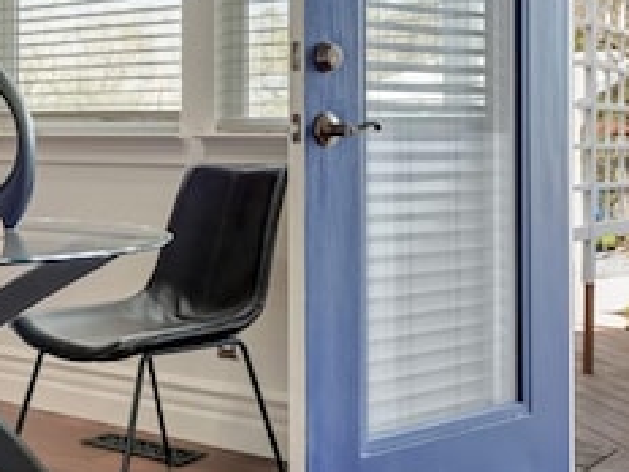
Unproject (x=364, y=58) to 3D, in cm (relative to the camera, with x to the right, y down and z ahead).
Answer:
(10, -37, 264)

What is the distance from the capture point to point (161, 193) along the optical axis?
388 centimetres

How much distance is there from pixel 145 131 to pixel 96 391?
86cm

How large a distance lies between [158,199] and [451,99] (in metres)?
1.29

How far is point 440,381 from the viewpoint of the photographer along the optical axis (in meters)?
2.88

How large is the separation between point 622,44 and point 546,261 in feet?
13.9

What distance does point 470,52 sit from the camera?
2.92 metres

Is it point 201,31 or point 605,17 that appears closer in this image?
point 201,31

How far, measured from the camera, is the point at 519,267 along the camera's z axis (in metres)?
3.03

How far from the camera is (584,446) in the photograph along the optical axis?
4.24 metres

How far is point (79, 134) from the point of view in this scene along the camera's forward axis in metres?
4.01

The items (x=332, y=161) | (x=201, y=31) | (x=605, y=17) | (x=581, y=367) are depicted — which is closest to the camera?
(x=332, y=161)

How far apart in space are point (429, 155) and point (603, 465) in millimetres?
1536

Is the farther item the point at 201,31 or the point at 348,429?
the point at 201,31

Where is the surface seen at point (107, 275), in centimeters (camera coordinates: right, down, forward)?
(-67, 13, 399)

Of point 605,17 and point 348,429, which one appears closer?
point 348,429

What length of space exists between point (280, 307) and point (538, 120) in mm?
1022

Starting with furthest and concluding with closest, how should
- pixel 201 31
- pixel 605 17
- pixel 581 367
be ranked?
pixel 605 17 > pixel 581 367 > pixel 201 31

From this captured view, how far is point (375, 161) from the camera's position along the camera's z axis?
2.72 metres

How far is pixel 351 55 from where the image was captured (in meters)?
2.59

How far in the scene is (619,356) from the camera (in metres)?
6.08

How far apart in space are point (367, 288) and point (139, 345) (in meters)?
0.53

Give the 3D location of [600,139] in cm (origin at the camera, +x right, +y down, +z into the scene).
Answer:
(147, -51, 671)
